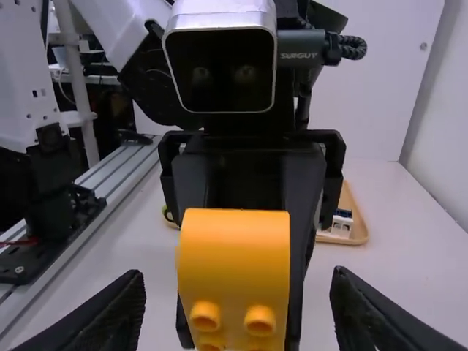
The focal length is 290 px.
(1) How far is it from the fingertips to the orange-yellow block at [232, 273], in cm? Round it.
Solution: 2
